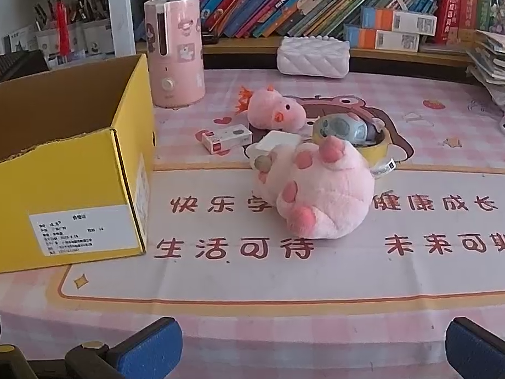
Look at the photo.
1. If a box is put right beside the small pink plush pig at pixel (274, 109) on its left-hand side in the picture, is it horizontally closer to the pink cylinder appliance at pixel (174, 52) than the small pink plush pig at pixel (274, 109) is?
Yes.
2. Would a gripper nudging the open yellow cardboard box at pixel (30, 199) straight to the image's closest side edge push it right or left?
Left.
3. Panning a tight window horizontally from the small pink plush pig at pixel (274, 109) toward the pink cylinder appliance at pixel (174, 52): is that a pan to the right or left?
Left.
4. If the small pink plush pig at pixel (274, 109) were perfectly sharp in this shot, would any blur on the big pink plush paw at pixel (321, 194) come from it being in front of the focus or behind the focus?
In front of the focus.
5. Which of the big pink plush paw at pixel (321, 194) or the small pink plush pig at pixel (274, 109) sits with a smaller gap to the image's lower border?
The big pink plush paw.
